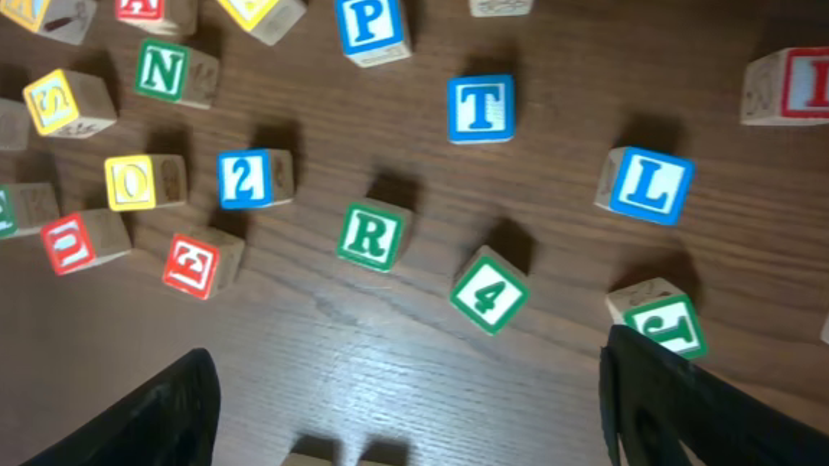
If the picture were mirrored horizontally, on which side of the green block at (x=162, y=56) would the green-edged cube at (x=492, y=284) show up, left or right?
left

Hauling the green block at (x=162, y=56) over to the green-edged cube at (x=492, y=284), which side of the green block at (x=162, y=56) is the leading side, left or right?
right

